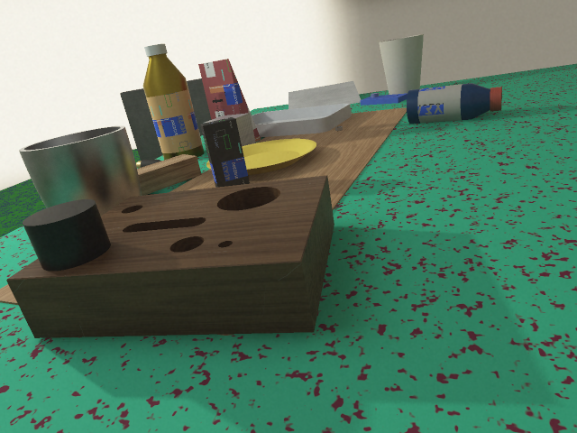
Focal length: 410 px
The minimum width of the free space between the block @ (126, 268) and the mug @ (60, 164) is 0.043 metres.
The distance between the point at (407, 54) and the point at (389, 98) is 0.097 metres.
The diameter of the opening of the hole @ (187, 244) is 0.019 metres.
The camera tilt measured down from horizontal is 22 deg.
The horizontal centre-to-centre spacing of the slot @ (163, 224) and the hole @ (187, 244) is 0.043 metres.
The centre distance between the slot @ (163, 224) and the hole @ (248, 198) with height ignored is 0.058 metres.
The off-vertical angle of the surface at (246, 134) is 0 deg.
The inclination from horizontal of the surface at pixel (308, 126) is 90 deg.
